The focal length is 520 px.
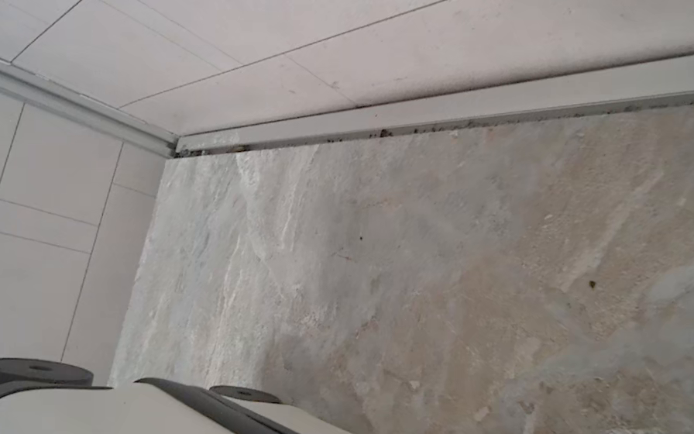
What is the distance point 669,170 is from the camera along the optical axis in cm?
26.2

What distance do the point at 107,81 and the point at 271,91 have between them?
24.3cm

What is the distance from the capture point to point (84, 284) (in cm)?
76.0

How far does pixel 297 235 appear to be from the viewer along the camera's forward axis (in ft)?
1.61

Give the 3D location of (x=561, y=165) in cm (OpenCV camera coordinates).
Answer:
(13.0, -2.8, 30.9)

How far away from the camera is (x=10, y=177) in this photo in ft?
2.30

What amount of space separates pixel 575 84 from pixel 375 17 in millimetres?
138

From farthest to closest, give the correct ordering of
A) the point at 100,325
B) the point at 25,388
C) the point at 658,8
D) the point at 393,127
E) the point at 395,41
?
the point at 100,325, the point at 393,127, the point at 395,41, the point at 25,388, the point at 658,8

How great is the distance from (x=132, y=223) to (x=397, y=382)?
568mm

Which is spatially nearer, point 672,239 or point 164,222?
point 672,239

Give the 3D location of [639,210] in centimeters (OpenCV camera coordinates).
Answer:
(15.6, -0.2, 26.8)

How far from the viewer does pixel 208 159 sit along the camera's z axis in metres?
0.67

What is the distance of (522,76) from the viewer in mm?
371

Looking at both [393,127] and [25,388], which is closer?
[25,388]

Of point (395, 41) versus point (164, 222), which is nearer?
point (395, 41)

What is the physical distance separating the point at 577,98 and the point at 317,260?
0.24 metres

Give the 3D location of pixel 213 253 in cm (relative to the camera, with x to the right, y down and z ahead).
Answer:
(-14.9, 4.0, 60.1)

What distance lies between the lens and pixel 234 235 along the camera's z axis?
578 mm

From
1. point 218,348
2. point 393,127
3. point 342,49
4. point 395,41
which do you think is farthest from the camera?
point 218,348

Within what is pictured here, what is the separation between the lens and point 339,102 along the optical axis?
1.685ft

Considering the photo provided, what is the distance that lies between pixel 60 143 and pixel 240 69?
36.0 centimetres

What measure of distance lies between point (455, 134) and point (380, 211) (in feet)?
0.27

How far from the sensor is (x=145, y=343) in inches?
26.22
